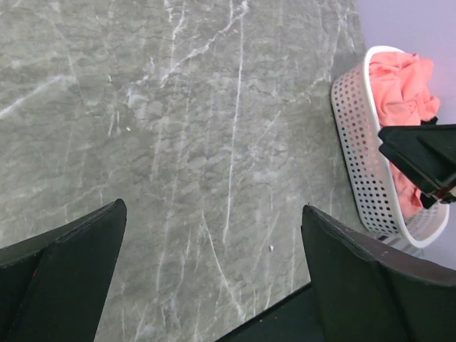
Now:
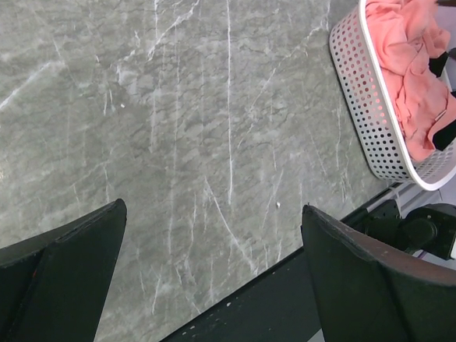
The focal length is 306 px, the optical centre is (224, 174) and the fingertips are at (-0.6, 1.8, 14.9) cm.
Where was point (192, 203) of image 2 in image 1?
[186, 238]
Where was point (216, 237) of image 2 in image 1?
[206, 277]
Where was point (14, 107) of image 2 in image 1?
[15, 117]
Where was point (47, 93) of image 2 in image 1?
[52, 106]
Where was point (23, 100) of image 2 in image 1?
[26, 111]
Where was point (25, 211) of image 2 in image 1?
[7, 230]
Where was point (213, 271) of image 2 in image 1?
[200, 314]
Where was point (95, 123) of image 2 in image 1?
[98, 143]
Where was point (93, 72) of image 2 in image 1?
[103, 91]
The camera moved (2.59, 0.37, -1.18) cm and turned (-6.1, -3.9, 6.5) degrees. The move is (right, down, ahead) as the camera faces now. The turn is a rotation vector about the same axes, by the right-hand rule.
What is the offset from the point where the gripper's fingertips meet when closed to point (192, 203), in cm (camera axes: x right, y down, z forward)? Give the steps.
In image 1: (186, 238)
Lens distortion: small
Without the rotation = (186, 238) rotated by (6.1, 3.9, -6.5) degrees = (213, 207)
Parallax in x = 213 − 192 = 21 px
Pixels from centre = 213 − 224 = -11 px
Depth = (focal length × move right − pixels from centre × move ahead) ÷ parallax = (306 × 2.59 − (-11) × (-1.18)) ÷ 21 = (792.54 − 12.98) ÷ 21 = 779.56 ÷ 21 = 37.1 cm
Right of the camera = (x − centre x) × depth ÷ focal length = (192 − 224) × 37.1 ÷ 306 = -3.9 cm
Down from the camera = (y − centre y) × depth ÷ focal length = (203 − 174) × 37.1 ÷ 306 = 3.5 cm
From the fingertips = (right, down, depth) − fingertips = (-3.9, 3.5, 37.1) − (-0.6, 1.8, 14.9) = (-3.3, 1.7, 22.2) cm
Would closing now pinch that exact spot? no
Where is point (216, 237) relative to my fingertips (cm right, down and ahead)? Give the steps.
In image 1: (206, 277)
Lens distortion: small
Without the rotation = (206, 277) rotated by (6.1, 3.9, -6.5) degrees = (237, 242)
Parallax in x = 237 − 216 = 21 px
Pixels from centre = 237 − 224 = 13 px
Depth = (focal length × move right − pixels from centre × move ahead) ÷ parallax = (306 × 2.59 − 13 × (-1.18)) ÷ 21 = (792.54 − (-15.34)) ÷ 21 = 807.88 ÷ 21 = 38.5 cm
Right of the camera = (x − centre x) × depth ÷ focal length = (216 − 224) × 38.5 ÷ 306 = -1.0 cm
Down from the camera = (y − centre y) × depth ÷ focal length = (237 − 174) × 38.5 ÷ 306 = 7.9 cm
From the fingertips = (right, down, depth) − fingertips = (-1.0, 7.9, 38.5) − (-0.6, 1.8, 14.9) = (-0.4, 6.1, 23.6) cm
Would closing now pinch that exact spot? no
